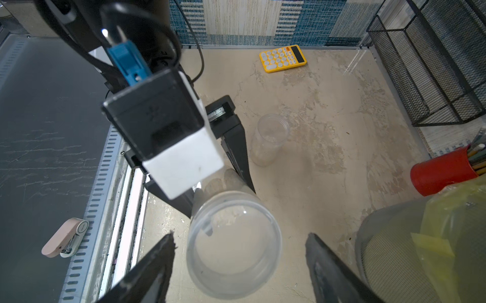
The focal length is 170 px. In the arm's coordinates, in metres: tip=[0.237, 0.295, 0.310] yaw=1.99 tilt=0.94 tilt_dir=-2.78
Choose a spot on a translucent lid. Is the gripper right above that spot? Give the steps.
Translucent lid: at (235, 236)
Spot straight below the gripper: (241, 247)
Offset right in the picture ≈ -0.004 m
Offset up in the picture ≈ 0.005 m
Picture right, in the arm's axes = (cos(yaw), sin(yaw)) = (cos(1.99), sin(1.99)) = (-0.407, 0.913)
Picture up, in the arm's axes = (-sin(yaw), cos(yaw)) = (-0.913, -0.407)
Move = offset right · picture right + offset up · picture up = -0.004 · (-0.407, 0.913) + 0.005 · (-0.913, -0.407) = (-0.003, -0.006) m
Target = tip + move = (0.237, 0.295) + (-0.003, -0.006) = (0.234, 0.289) m
Distance to move = √((-0.003)² + (-0.006)²) = 0.007 m
Lined up (within 0.02 m)? 0.007 < 0.02, so yes
